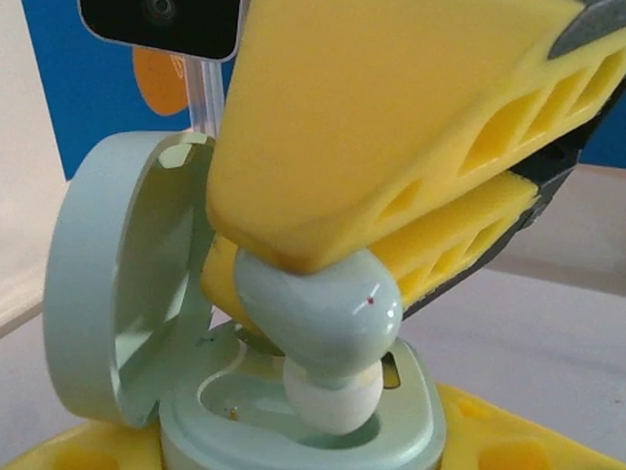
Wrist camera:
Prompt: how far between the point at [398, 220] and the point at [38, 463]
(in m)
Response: It comes to 0.053 meters.

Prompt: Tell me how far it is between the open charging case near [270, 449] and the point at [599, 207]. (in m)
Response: Somewhere around 0.693 meters.

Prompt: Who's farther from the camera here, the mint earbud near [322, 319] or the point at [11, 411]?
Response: It's the point at [11, 411].

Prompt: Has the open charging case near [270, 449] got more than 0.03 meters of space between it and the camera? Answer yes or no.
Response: Yes.

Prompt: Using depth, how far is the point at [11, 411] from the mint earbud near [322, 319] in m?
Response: 0.519 meters

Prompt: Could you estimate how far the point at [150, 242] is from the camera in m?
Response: Estimated at 0.079 meters.

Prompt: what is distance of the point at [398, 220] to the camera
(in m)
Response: Looks like 0.059 meters.

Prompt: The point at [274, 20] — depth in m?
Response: The camera is 0.054 meters from the point at [274, 20].

